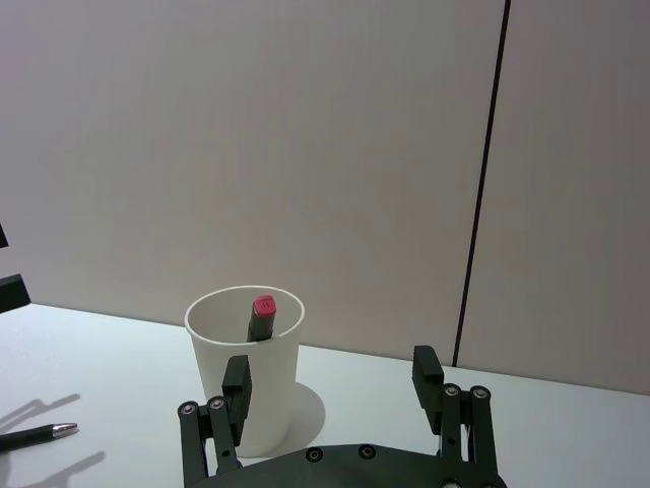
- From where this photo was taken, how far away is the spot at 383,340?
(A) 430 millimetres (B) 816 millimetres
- (A)
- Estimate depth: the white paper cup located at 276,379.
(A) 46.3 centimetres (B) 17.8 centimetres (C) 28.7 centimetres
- (C)
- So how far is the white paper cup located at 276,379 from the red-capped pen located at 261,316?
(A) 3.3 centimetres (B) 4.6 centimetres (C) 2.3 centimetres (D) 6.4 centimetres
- (D)
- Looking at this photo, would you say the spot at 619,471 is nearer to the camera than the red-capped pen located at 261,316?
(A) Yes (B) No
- (B)
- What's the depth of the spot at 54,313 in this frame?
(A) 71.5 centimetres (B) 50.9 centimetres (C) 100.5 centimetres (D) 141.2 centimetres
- (B)
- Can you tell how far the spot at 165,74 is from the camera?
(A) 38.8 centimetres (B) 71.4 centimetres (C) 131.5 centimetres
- (A)
